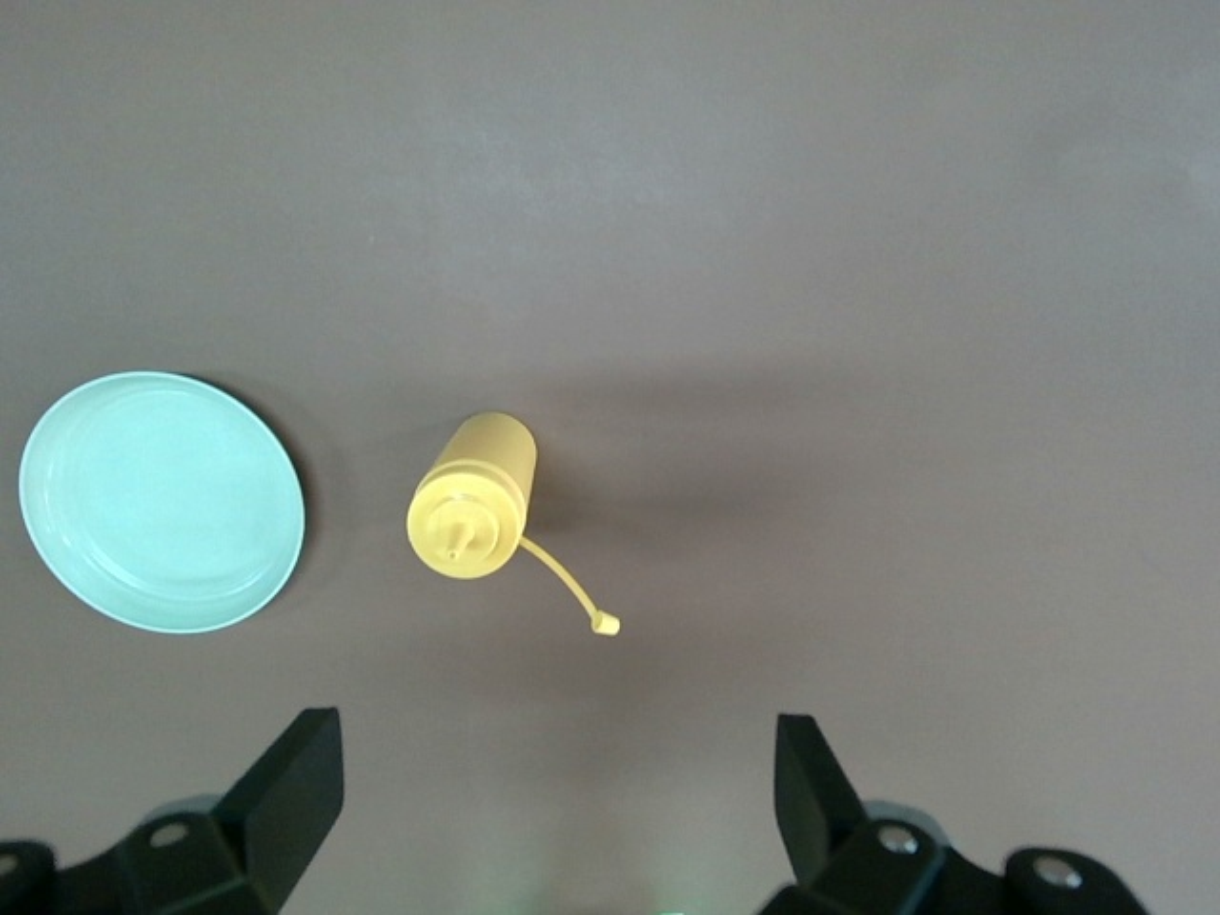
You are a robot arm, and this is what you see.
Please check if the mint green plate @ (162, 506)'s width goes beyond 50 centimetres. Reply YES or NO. NO
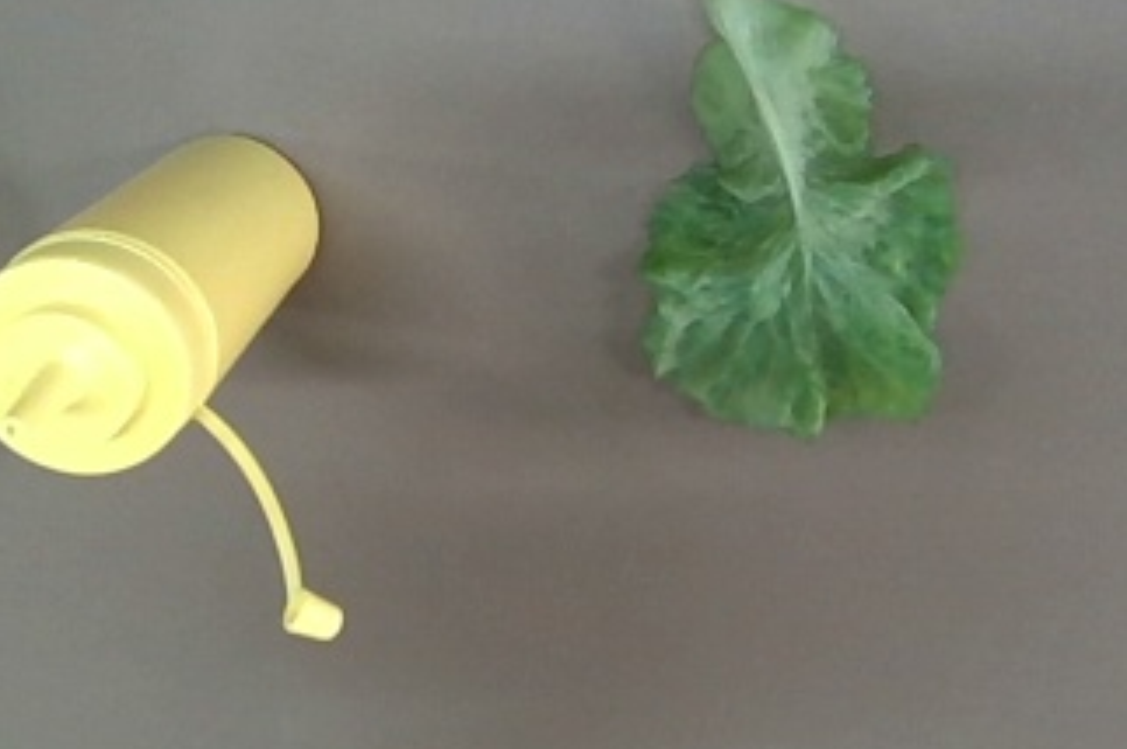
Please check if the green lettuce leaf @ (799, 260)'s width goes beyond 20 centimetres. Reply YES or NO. NO
